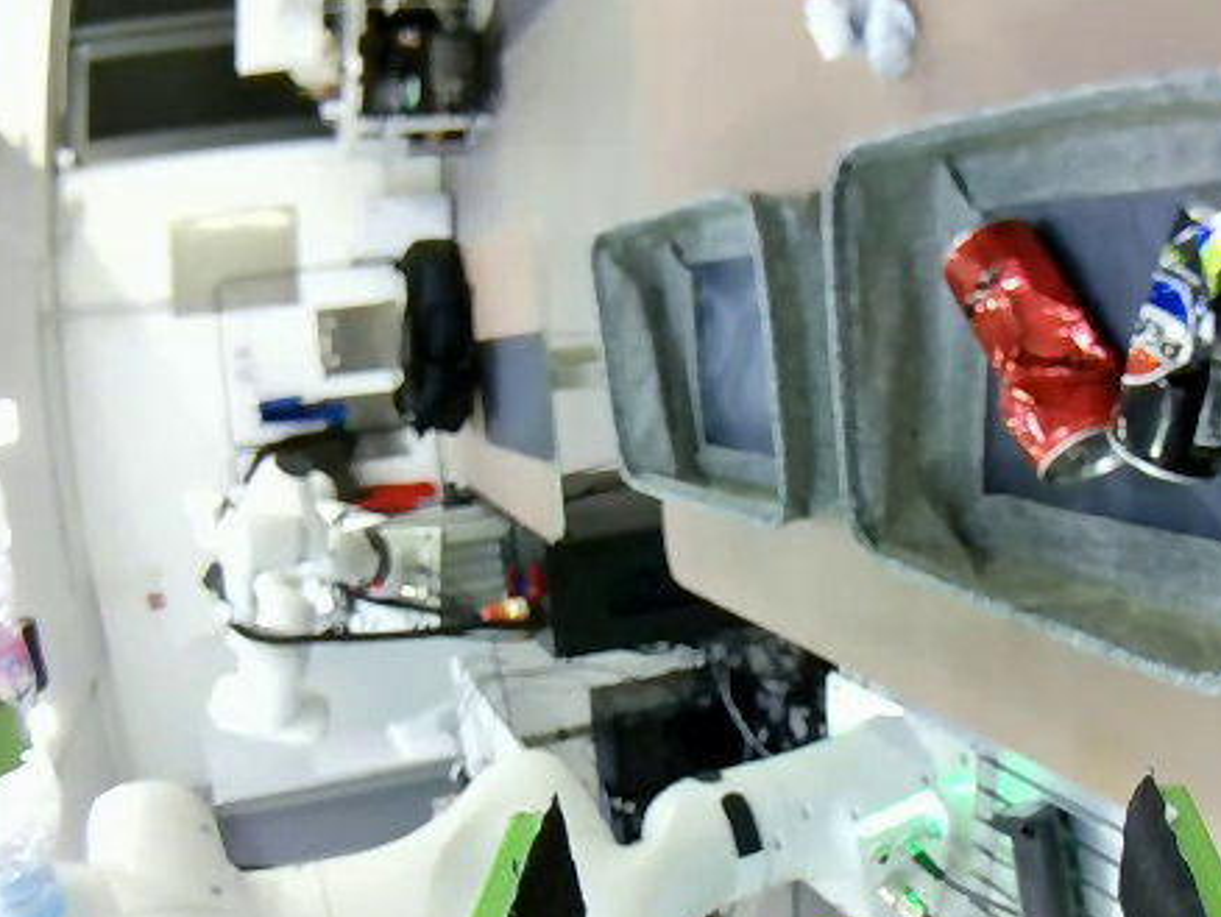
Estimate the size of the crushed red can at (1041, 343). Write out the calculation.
True size: about 12.9 cm
Edges: (994, 224), (1093, 476)
Size in the image = sqrt((1093 - 994)^2 + (476 - 224)^2) = 271 px
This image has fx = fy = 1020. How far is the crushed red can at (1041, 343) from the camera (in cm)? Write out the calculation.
Distance from the camera = focal length * true size / size in the image = 1020 * 12.9 / 271 = 48.6 cm
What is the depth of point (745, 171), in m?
0.758
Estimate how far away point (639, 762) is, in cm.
288.3
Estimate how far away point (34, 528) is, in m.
4.201
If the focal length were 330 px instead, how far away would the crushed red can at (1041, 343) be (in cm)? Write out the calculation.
Distance from the camera = focal length * true size / size in the image = 330 * 12.9 / 271 = 15.7 cm
